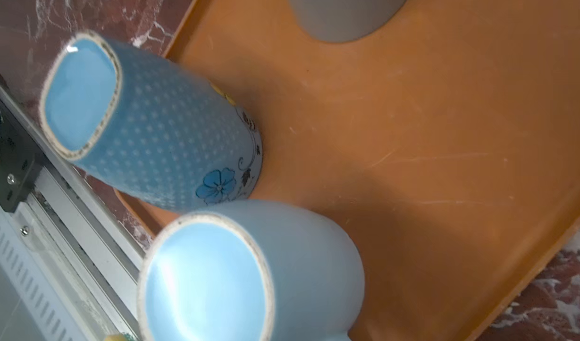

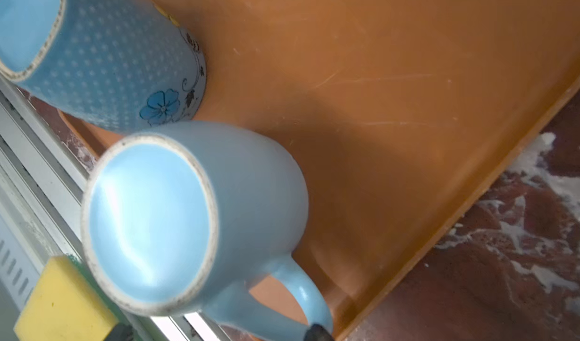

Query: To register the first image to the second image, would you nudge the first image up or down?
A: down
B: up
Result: B
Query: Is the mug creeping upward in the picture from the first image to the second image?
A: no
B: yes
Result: B
